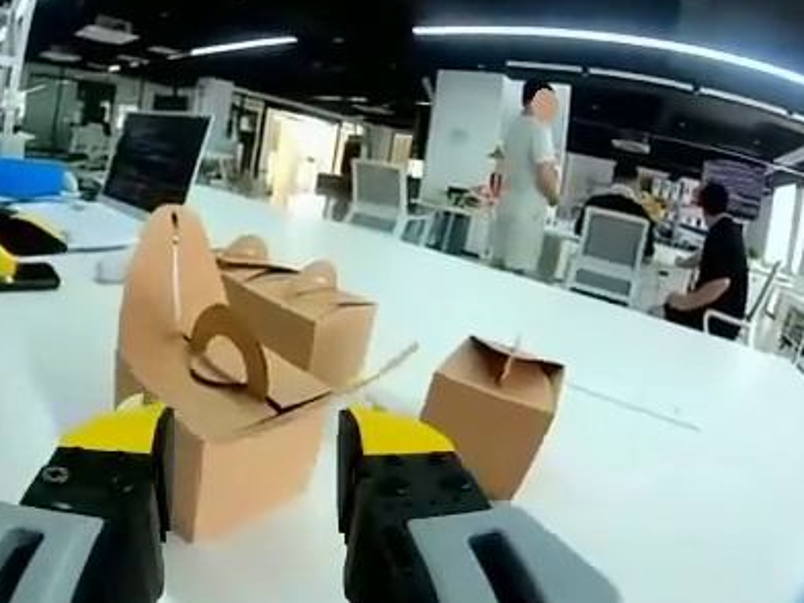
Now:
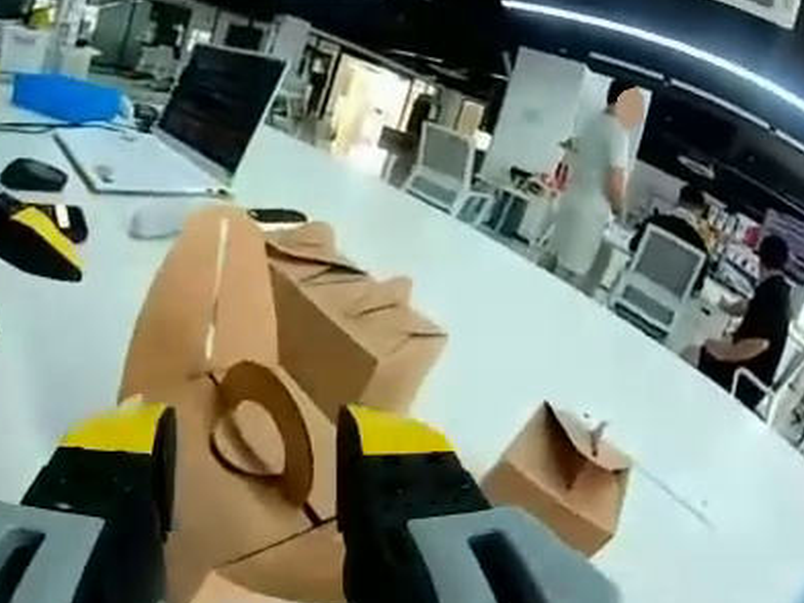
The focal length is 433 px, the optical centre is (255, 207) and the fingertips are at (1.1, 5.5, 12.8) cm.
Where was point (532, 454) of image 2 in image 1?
[462, 368]
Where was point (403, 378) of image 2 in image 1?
[342, 335]
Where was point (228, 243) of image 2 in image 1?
[185, 230]
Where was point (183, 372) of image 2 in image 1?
[160, 334]
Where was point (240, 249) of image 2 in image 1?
[191, 237]
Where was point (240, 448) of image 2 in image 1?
[212, 369]
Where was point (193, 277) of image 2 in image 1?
[154, 262]
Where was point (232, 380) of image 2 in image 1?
[200, 330]
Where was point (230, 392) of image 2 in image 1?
[199, 339]
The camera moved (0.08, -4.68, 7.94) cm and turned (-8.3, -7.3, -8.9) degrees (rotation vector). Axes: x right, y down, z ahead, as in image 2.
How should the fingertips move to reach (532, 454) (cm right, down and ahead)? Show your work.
Match in image 1: (462, 368)
Lens distortion: too large to triangulate
Estimated depth ~ 18.6 cm
Right of the camera ~ 16.3 cm
Down from the camera ~ 14.6 cm
From the fingertips = (right, down, depth) - fingertips = (16.3, 14.6, 18.6) - (1.1, 5.5, 12.8) = (15.2, 9.1, 5.8) cm
Between the fingers? no
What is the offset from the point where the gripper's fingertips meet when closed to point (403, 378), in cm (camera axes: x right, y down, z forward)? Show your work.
Match in image 1: (342, 335)
Lens distortion: too large to triangulate
Estimated depth ~ 29.2 cm
Right of the camera ~ 11.0 cm
Down from the camera ~ 12.7 cm
From the fingertips = (right, down, depth) - fingertips = (11.0, 12.7, 29.2) - (1.1, 5.5, 12.8) = (9.9, 7.2, 16.4) cm
Between the fingers? no
